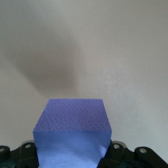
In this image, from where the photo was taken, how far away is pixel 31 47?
223 mm

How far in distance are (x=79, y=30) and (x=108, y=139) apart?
168 millimetres

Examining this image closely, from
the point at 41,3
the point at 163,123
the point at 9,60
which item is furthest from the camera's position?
the point at 163,123

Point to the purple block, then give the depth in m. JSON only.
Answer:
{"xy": [72, 127], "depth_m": 0.114}

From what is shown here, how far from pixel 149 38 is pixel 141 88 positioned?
87 mm

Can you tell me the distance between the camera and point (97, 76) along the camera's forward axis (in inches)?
9.58

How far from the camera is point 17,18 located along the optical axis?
20.8 centimetres

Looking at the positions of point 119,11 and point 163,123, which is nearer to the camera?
point 119,11

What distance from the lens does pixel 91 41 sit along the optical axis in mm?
225

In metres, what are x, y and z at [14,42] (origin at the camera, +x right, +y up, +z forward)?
(-0.107, 0.064, 0.219)

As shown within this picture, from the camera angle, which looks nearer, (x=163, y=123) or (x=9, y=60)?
(x=9, y=60)

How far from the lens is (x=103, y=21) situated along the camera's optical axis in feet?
0.711

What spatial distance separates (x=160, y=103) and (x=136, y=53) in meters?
0.111

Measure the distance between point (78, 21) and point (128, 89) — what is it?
5.63 inches

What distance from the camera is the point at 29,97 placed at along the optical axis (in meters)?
0.249

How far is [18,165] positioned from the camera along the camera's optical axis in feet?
0.281

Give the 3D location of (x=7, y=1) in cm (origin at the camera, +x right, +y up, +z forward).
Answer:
(-10.9, 11.8, 20.1)

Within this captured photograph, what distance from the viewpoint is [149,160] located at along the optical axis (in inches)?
3.75
